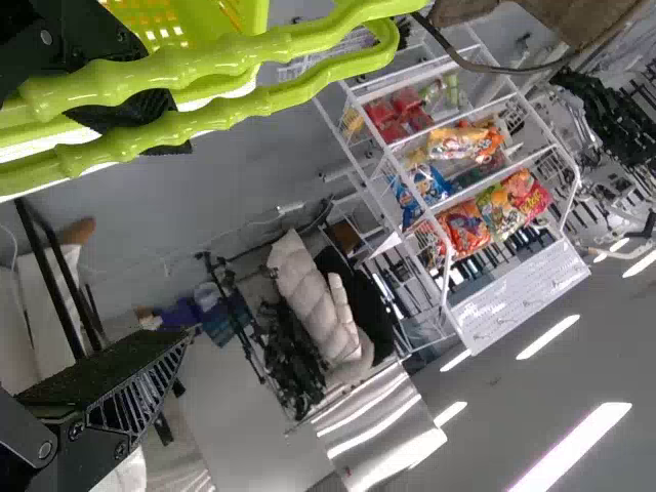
1. Quick one: depth of the point at (198, 371) in m? Roughly is fine.
~4.2 m.
2. Give me the range from the camera to the point at (515, 111). [m] Roughly is fine.
~3.9 m.
3. Determine the distance from the point at (515, 111) to the point at (183, 279). [m] Roughly is fine.
~3.5 m.
4. How far is the point at (150, 233) from where the picture was taken in m? Roughly is fine.
~2.6 m.
